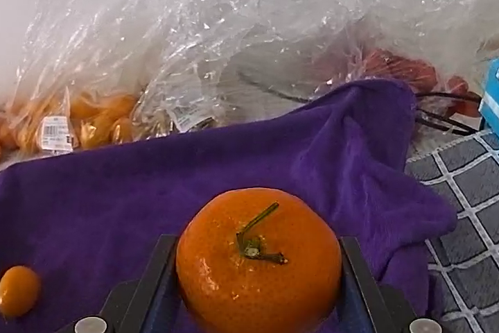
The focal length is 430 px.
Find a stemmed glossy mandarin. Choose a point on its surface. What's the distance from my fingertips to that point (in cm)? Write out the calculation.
Where the fingertips would meet: at (262, 256), depth ≈ 12.9 cm
Stemmed glossy mandarin: at (259, 268), depth ≈ 9.2 cm
Ahead = object depth - fingertip depth = 9.2 - 12.9 = -3.7 cm
Right of the fingertips ≈ -0.1 cm
Down from the fingertips ≈ -0.8 cm
Total distance = √(ahead² + right² + down²) = √((-3.7)² + (-0.1)² + (-0.8)²) = 3.8 cm
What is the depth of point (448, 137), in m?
0.341
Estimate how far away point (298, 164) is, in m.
0.344
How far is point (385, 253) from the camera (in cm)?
22.9
